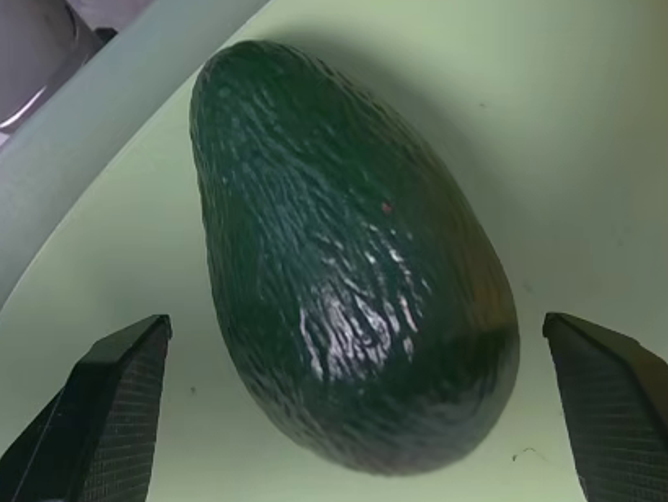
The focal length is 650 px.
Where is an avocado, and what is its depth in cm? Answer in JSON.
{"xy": [349, 323], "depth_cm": 11.8}
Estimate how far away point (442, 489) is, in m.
0.187
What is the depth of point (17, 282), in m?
0.161
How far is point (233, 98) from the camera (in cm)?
13.0
